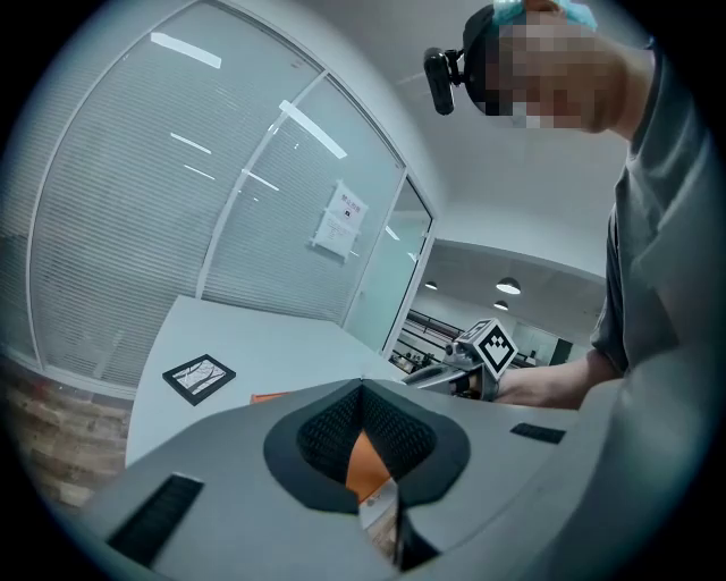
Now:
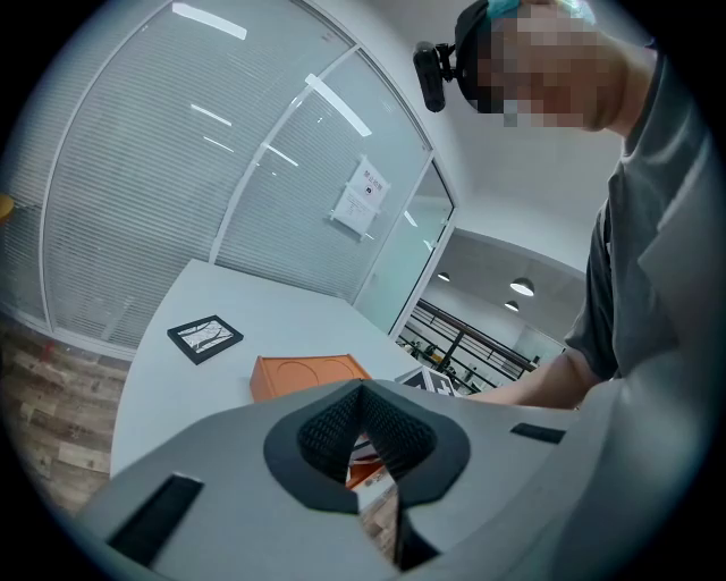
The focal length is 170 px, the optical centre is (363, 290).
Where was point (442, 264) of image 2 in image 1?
[428, 275]
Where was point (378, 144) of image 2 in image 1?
[353, 166]
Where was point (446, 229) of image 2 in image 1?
[427, 241]
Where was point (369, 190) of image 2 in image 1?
[348, 213]
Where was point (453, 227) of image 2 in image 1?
[433, 238]
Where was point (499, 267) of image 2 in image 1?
[483, 270]
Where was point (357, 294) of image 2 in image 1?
[346, 315]
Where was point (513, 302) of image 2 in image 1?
[501, 302]
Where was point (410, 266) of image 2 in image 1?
[395, 281]
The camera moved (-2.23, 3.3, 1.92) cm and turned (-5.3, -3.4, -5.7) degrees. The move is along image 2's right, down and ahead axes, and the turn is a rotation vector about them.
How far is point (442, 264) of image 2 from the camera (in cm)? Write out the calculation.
In image 1: (428, 275)
Lens distortion: small
With the camera's turn undone = (428, 275) rotated by (5.3, 3.4, 5.7) degrees = (443, 266)
Shift in y = 266 - 264 = 2 px, too small to triangulate
Depth ≈ 540.0 cm
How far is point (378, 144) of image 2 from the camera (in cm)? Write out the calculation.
In image 1: (353, 166)
Lens distortion: too large to triangulate
Depth ≈ 98.9 cm
